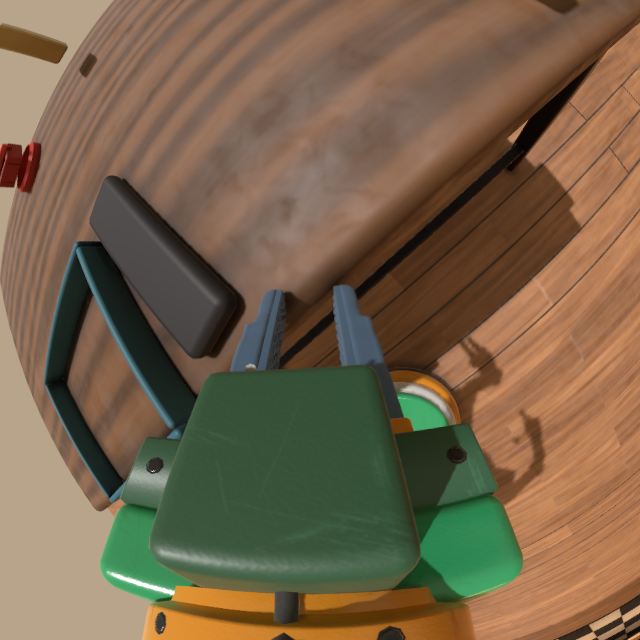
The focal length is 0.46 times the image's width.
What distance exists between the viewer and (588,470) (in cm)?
79.0

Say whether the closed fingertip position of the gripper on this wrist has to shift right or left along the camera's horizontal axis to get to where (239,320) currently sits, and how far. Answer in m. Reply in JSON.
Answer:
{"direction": "left", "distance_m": 0.045}

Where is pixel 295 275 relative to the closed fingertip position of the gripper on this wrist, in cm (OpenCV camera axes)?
(-0.8, -1.4, -0.1)

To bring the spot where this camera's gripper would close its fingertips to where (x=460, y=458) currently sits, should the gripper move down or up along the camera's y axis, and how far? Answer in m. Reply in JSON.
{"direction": "down", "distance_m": 0.040}

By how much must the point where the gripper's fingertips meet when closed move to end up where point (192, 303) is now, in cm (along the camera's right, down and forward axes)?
(-7.3, 0.1, 0.3)

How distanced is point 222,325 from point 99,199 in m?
0.18

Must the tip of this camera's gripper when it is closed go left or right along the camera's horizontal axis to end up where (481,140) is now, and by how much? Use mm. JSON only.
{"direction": "right", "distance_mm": 94}

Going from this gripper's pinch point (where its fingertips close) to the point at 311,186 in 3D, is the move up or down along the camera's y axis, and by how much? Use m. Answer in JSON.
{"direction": "up", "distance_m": 0.064}

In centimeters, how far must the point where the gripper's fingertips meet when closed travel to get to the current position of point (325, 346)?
95.6

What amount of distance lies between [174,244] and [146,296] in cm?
4.4

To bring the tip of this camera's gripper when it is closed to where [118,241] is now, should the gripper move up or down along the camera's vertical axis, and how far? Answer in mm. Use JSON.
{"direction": "up", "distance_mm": 52}

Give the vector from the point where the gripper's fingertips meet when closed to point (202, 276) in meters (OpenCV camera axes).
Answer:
(-0.066, -0.016, 0.002)

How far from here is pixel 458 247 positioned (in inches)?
35.40

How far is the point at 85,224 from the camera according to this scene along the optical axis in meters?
0.24

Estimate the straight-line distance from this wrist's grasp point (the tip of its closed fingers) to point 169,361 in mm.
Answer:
129

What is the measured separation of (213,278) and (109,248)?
11.7 centimetres

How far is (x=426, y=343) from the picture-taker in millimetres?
987

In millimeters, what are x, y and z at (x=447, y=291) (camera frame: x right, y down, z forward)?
(430, -96, 936)

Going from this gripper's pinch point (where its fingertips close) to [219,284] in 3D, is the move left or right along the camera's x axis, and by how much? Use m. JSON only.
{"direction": "left", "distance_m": 0.055}

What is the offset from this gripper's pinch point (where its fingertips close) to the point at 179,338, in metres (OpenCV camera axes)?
(-0.086, 0.023, 0.012)
